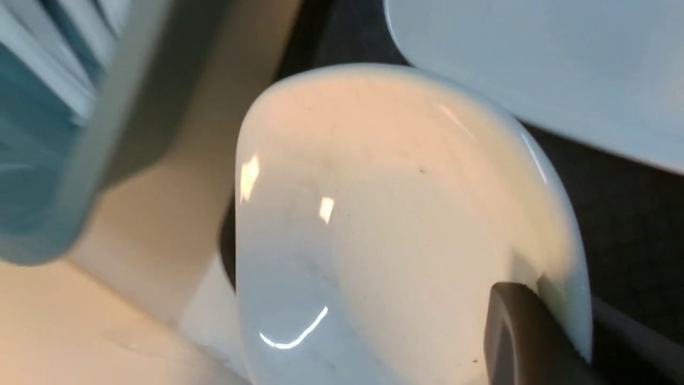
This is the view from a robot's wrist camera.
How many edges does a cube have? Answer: A cube has twelve edges.
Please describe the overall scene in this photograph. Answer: A glossy white dish with rounded corners occupies the centre of the view, with a dark gripper finger at its lower right edge. Another smooth, pale item lies at the upper right above a dark surface. A blue-green container holding pale, elongated items appears at the left.
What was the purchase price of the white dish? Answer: The price of the dish cannot be determined from the photograph.
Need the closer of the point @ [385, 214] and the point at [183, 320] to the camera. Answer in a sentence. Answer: Between the point @ [385, 214] and the point at [183, 320], the one closer to the camera is the point @ [385, 214].
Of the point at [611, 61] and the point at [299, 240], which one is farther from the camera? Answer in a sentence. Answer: For the point at [299, 240] versus the point at [611, 61], the deeper object is the point at [611, 61].
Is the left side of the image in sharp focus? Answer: No, the left side of the image is noticeably blurred.
